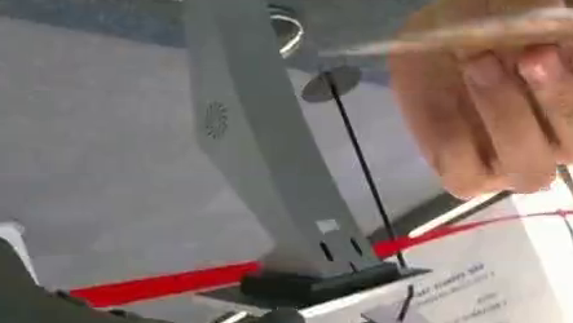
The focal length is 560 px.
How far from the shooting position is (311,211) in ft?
4.15

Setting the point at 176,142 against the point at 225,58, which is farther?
the point at 176,142

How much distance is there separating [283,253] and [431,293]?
466.1cm

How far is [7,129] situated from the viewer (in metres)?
2.12

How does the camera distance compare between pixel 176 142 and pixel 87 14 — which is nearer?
pixel 87 14

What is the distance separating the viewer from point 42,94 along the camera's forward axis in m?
2.00

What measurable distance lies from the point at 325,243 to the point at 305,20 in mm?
1132

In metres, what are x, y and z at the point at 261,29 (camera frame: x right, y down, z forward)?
(-0.059, -0.346, 1.532)

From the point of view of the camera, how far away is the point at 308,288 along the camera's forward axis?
111.3 centimetres

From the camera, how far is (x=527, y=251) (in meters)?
4.78

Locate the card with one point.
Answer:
(486,30)

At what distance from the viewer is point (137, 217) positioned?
330.0 centimetres

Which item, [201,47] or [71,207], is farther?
[71,207]

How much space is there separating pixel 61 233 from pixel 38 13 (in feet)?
5.75

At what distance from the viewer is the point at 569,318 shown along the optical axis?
14.703 ft

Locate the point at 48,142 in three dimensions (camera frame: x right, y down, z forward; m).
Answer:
(-0.911, -0.065, 2.292)

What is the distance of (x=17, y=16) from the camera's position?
65.17 inches

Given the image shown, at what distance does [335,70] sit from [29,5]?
1278 mm
